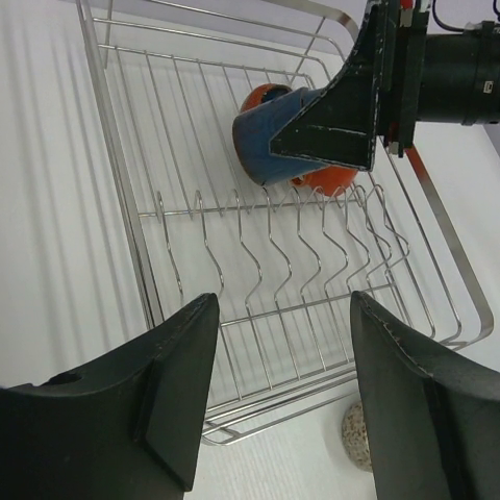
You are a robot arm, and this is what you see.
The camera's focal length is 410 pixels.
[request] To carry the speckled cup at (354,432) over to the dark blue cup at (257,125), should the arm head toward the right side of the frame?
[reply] no
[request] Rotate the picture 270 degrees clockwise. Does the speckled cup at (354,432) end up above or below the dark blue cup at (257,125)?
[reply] above
